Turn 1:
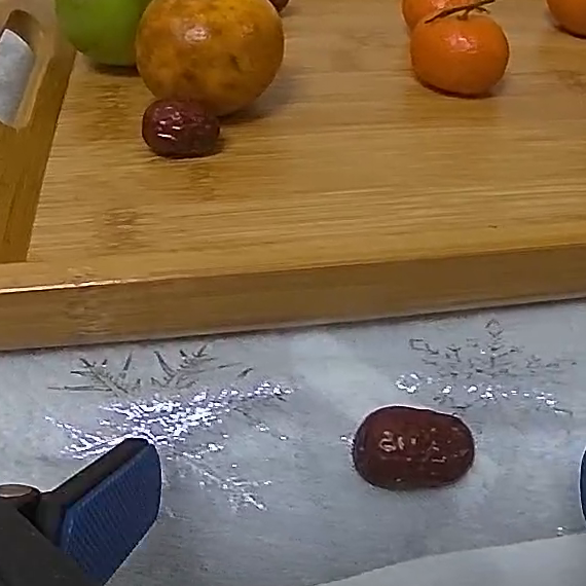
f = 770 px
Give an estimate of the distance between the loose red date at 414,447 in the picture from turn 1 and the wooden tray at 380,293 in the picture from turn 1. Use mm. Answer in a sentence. It's about 47 millimetres.
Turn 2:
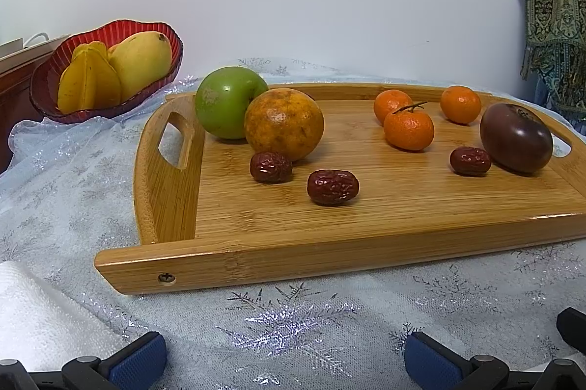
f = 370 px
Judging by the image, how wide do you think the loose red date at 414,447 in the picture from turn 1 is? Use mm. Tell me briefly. Around 20 millimetres, I'd say.
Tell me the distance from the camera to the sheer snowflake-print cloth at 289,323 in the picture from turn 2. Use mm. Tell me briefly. Around 157 millimetres.
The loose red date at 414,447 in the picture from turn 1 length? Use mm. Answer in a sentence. I'd put the loose red date at 414,447 in the picture from turn 1 at 29 millimetres.
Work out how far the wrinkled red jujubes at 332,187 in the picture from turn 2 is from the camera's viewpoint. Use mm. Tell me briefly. Around 198 millimetres.
